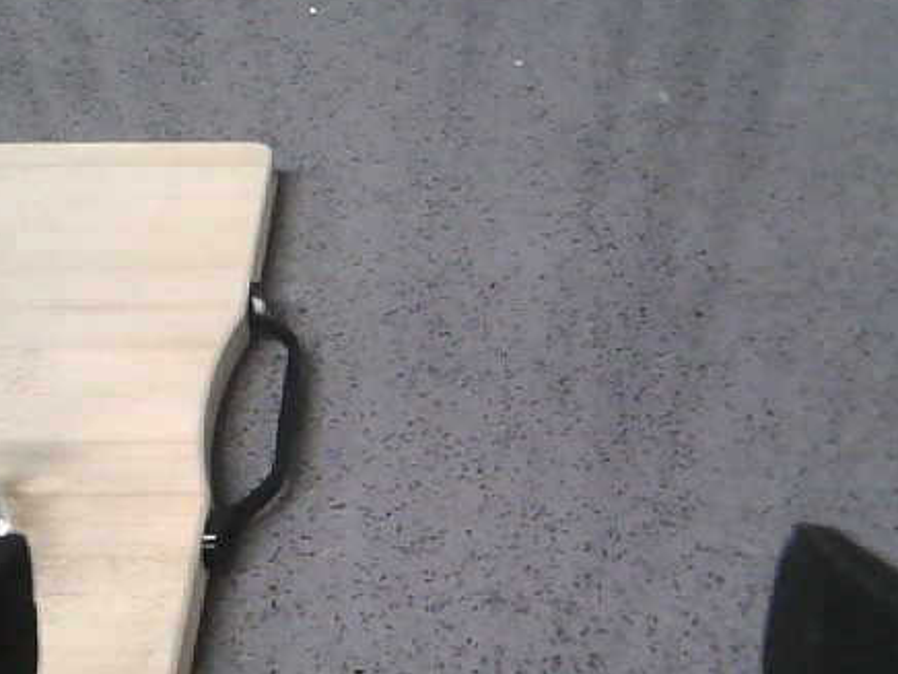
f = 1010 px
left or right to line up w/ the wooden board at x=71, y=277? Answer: Left
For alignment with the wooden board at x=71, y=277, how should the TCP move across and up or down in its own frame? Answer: Left 5.0 inches / down 1.8 inches
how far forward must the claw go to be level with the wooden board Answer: 10.4 inches
